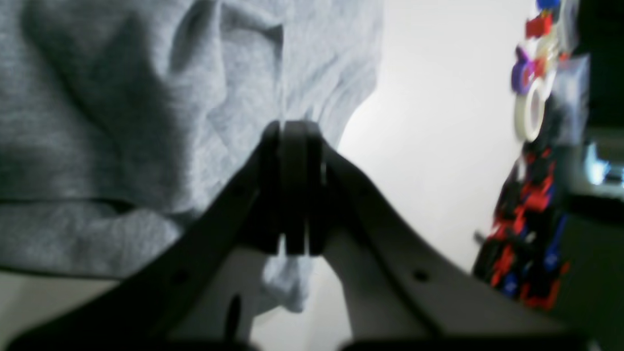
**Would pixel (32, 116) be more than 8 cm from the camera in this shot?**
yes

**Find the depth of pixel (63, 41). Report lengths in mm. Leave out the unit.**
124

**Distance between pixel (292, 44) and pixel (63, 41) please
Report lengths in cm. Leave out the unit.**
12.8

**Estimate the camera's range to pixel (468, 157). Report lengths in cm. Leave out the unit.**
45.5

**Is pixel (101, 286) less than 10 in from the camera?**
yes

